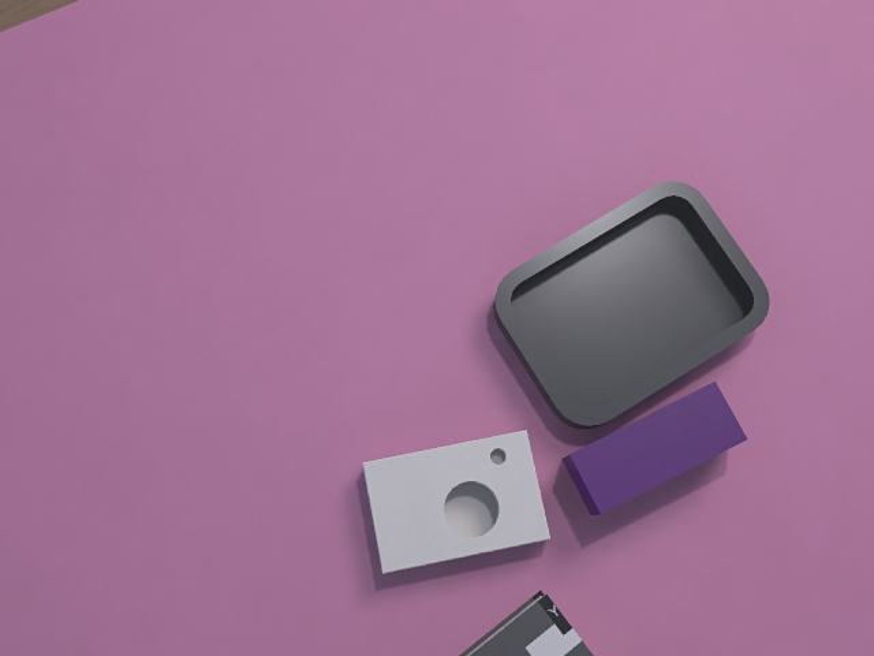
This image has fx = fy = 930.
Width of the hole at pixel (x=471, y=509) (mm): 26
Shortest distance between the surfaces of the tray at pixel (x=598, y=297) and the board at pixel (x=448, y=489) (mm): 18
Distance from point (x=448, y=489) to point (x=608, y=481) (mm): 75
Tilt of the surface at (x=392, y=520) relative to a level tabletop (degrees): 0
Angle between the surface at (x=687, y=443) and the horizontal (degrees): 0
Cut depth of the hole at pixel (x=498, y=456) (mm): 6
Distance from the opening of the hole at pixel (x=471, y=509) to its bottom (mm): 13
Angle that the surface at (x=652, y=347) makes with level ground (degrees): 0
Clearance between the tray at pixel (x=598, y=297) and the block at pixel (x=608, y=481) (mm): 6
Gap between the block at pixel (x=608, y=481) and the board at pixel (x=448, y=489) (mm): 16
